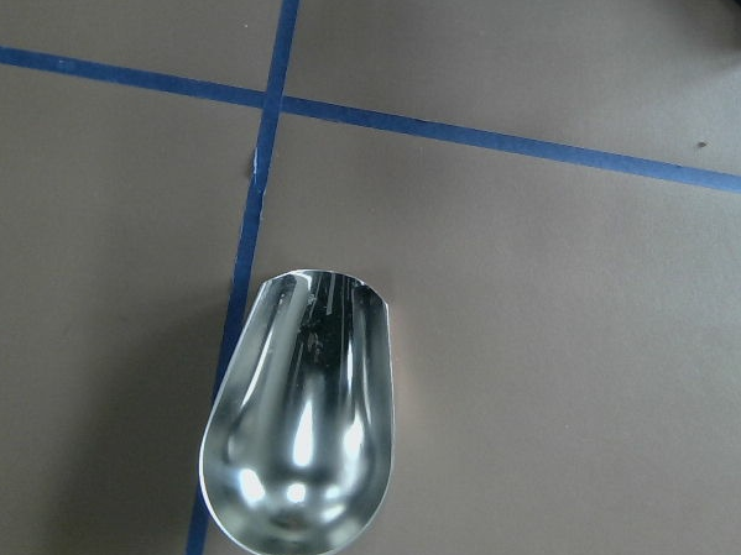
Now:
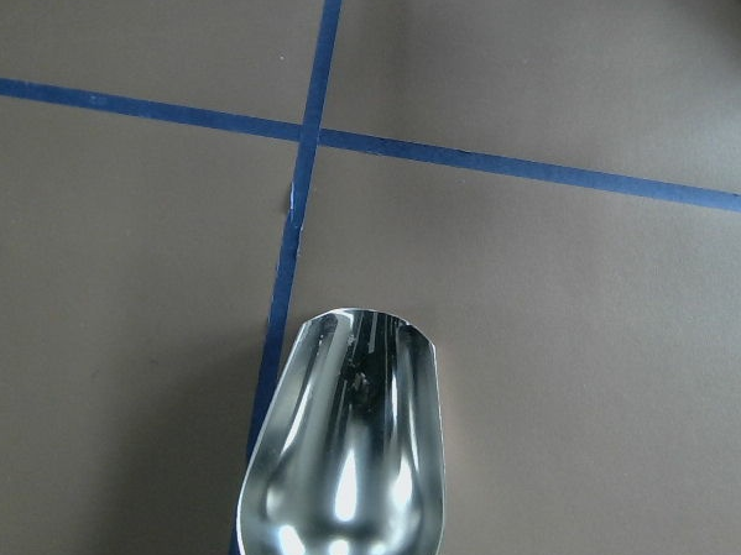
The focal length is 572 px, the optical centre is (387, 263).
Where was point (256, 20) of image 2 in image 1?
out of view
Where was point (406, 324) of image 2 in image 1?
[361, 285]
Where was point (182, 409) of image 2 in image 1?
[150, 364]
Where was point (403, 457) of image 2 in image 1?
[357, 410]
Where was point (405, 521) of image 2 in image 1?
[357, 466]
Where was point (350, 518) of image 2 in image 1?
[307, 464]
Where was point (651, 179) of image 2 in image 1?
[599, 150]
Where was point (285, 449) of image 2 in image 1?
[245, 400]
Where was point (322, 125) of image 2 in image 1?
[284, 93]
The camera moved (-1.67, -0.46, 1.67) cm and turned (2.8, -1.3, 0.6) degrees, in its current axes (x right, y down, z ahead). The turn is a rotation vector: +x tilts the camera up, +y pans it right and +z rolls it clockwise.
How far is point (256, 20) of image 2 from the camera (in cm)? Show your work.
Same point in image 1: out of view, so can't triangulate
Estimated depth: about 33.0 cm
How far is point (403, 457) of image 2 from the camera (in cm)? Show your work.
Same point in image 1: (357, 410)
Lens distortion: small
Without the rotation = (357, 410) rotated by (-2.8, 1.3, -0.6) degrees = (371, 440)
Disparity in x = 371 - 403 = -32 px
Pixels from centre = 371 - 387 = -16 px
Depth = (focal length * move right - pixels from centre * move ahead) / disparity = (572 * (-1.67) - (-16) * 1.67) / (-32) = (-955.24 - (-26.72)) / (-32) = -928.52 / (-32) = 29.0 cm
